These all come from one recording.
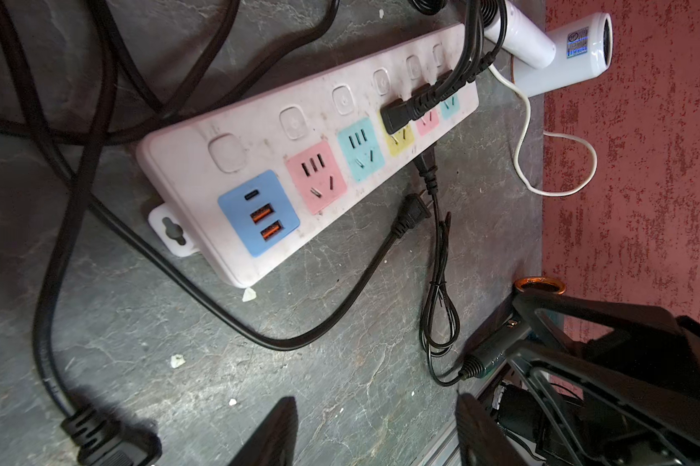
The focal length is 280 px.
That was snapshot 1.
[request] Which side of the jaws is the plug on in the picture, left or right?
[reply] left
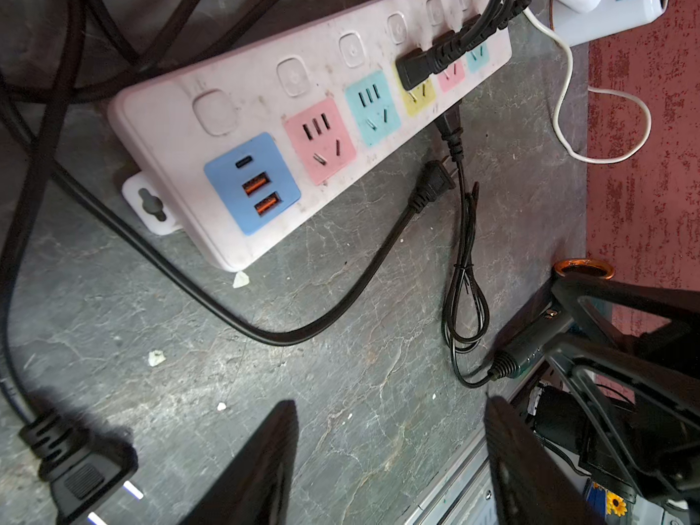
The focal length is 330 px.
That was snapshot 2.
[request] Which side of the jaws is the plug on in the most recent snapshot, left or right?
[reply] left
